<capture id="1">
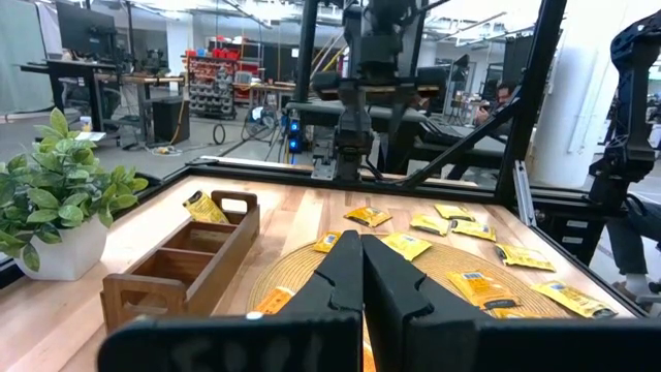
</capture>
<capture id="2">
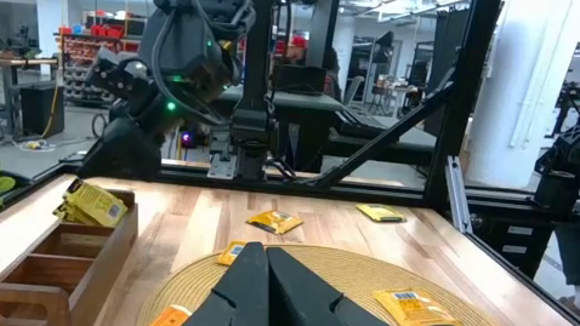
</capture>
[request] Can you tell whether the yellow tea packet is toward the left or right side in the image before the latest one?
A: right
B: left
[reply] A: right
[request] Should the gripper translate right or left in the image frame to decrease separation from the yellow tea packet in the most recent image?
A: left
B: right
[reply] A: left
